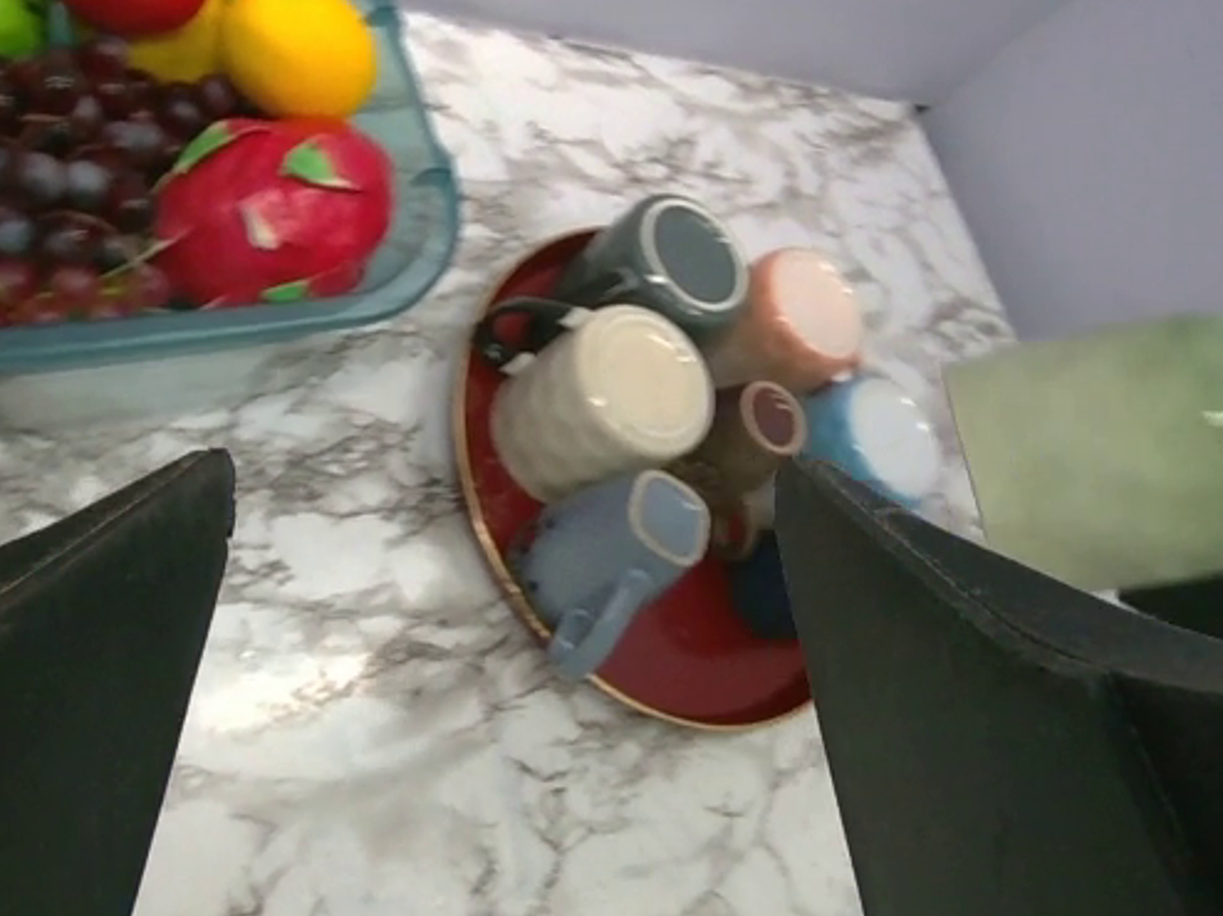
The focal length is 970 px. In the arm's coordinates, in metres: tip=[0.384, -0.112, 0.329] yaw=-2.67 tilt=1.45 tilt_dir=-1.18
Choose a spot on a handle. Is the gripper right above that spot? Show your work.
Handle: at (587, 637)
Where the gripper would land: (130, 761)
Offset right in the image ≈ 0.174 m
Offset up in the image ≈ 0.056 m
Image right, in the arm's axes = (cos(yaw), sin(yaw)) = (cos(-2.67), sin(-2.67)) = (-0.891, -0.454)
Image up, in the arm's axes = (-sin(yaw), cos(yaw)) = (0.454, -0.891)
Move = offset right × image right + offset up × image up = 0.174 × (-0.891, -0.454) + 0.056 × (0.454, -0.891) = (-0.130, -0.129) m
New position = tip + move = (0.384, -0.112) + (-0.130, -0.129) = (0.254, -0.241) m
Length of the move = √((-0.130)² + (-0.129)²) = 0.183 m
Lined up (within 0.02 m)? 0.183 ≥ 0.02, so no
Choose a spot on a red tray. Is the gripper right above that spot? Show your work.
Red tray: at (687, 664)
Where the gripper would land: (130, 761)
Offset right in the image ≈ 0.272 m
Offset up in the image ≈ 0.068 m
Image right, in the arm's axes = (cos(yaw), sin(yaw)) = (cos(-2.67), sin(-2.67)) = (-0.891, -0.454)
Image up, in the arm's axes = (-sin(yaw), cos(yaw)) = (0.454, -0.891)
Move = offset right × image right + offset up × image up = 0.272 × (-0.891, -0.454) + 0.068 × (0.454, -0.891) = (-0.211, -0.184) m
New position = tip + move = (0.384, -0.112) + (-0.211, -0.184) = (0.173, -0.296) m
Length of the move = √((-0.211)² + (-0.184)²) = 0.280 m
Lined up (within 0.02 m)? 0.280 ≥ 0.02, so no
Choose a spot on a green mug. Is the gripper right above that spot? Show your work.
Green mug: at (1132, 451)
Where the gripper would land: (130, 761)
Offset right in the image ≈ 0.229 m
Offset up in the image ≈ 0.066 m
Image right, in the arm's axes = (cos(yaw), sin(yaw)) = (cos(-2.67), sin(-2.67)) = (-0.891, -0.454)
Image up, in the arm's axes = (-sin(yaw), cos(yaw)) = (0.454, -0.891)
Move = offset right × image right + offset up × image up = 0.229 × (-0.891, -0.454) + 0.066 × (0.454, -0.891) = (-0.174, -0.163) m
New position = tip + move = (0.384, -0.112) + (-0.174, -0.163) = (0.210, -0.275) m
Length of the move = √((-0.174)² + (-0.163)²) = 0.238 m
Lined up (within 0.02 m)? 0.238 ≥ 0.02, so no
